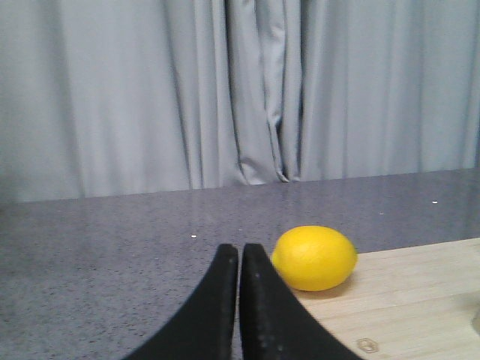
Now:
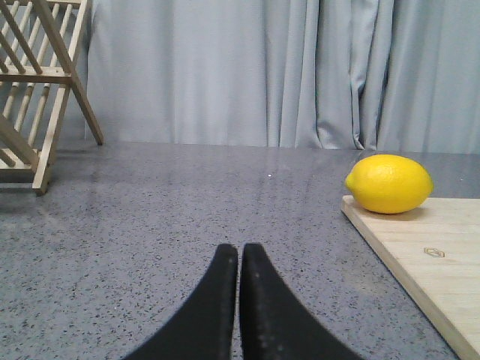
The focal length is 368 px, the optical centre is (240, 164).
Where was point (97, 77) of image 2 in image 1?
out of view
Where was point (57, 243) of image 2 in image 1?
out of view
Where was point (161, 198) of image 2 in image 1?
[66, 297]
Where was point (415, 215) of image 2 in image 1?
[343, 286]
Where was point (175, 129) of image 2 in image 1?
[84, 181]
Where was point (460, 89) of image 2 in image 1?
[370, 114]
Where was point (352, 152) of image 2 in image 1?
[277, 187]
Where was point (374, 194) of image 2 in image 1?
[301, 276]
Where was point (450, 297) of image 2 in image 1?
out of view
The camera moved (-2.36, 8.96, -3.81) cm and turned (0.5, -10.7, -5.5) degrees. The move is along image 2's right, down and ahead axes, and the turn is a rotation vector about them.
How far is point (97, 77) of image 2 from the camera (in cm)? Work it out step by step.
Same point in image 1: out of view, so can't triangulate
Depth ≈ 71.0 cm
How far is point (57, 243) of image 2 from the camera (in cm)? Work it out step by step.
Same point in image 1: out of view, so can't triangulate
Depth ≈ 34.8 cm
